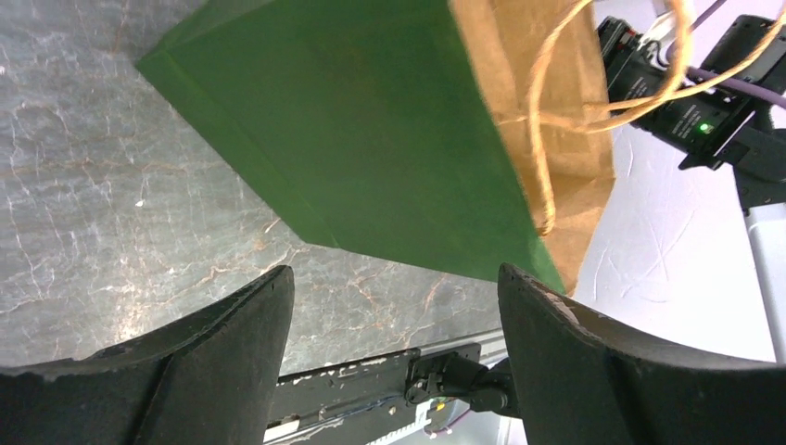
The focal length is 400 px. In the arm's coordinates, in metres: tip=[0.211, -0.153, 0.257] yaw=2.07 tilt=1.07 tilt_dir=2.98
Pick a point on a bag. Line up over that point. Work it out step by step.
Bag: at (325, 90)
Going straight down, the gripper lands at: (161, 223)
Error right in the image: about 0.014 m
Error up in the image: about 0.076 m
Image right, in the arm's axes = (cos(yaw), sin(yaw)) = (cos(2.07), sin(2.07)) = (-0.479, 0.878)
Image up, in the arm's axes = (-sin(yaw), cos(yaw)) = (-0.878, -0.479)
Move = error right * image right + error up * image up = 0.014 * (-0.479, 0.878) + 0.076 * (-0.878, -0.479) = (-0.073, -0.024) m
New position = tip + move = (0.211, -0.153) + (-0.073, -0.024) = (0.138, -0.177) m
Length of the move = sqrt((-0.073)^2 + (-0.024)^2) = 0.077 m
Already lined up (within 0.02 m)? 0.077 >= 0.02, so no
